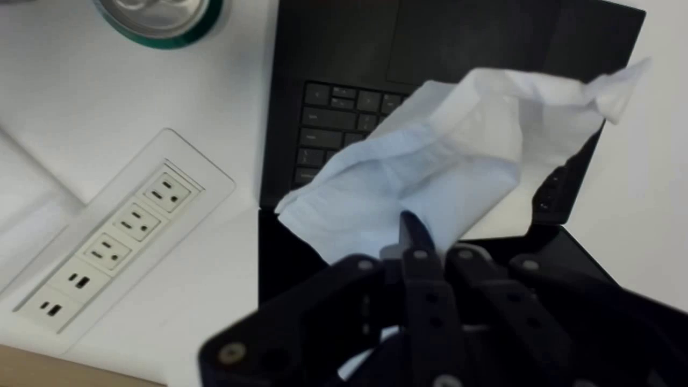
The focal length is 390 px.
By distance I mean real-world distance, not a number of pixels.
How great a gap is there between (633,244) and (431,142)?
48.5 cm

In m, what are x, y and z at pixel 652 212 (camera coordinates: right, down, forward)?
(0.377, 0.022, 0.487)

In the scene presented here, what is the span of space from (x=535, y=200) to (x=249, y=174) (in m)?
0.30

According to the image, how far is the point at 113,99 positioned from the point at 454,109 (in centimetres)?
27.5

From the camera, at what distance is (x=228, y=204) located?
1.181 ft

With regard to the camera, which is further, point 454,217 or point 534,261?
point 454,217

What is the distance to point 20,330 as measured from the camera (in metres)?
0.36

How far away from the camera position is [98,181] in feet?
1.07

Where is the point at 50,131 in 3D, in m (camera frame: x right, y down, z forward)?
(-0.229, -0.049, 0.306)

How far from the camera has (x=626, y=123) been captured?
0.43 metres

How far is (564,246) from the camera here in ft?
1.39

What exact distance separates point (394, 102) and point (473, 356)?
11.64 inches

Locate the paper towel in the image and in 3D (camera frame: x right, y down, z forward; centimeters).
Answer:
[430, 166], at (3.4, -1.1, 16.0)

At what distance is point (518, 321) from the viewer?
0.09 metres

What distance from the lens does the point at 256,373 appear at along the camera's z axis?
84 millimetres

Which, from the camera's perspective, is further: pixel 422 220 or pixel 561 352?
pixel 422 220

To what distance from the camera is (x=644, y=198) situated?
0.48 m

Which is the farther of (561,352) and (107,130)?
(107,130)
